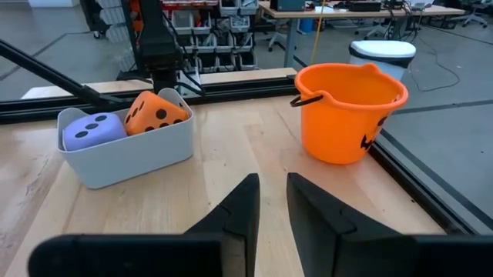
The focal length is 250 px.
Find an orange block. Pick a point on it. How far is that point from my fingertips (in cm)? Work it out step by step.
Where the fingertips would meet: at (271, 182), depth ~ 10.9 cm
Orange block: at (152, 114), depth ~ 38.7 cm
Ahead = object depth - fingertip depth = 38.7 - 10.9 = 27.8 cm
Right of the fingertips ~ -15.8 cm
Down from the fingertips ~ -5.9 cm
Total distance = sqrt(ahead**2 + right**2 + down**2) = sqrt(27.8**2 + (-15.8)**2 + (-5.9)**2) = 32.5 cm
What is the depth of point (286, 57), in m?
2.679
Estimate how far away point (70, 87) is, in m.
0.506
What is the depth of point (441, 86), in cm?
272.1
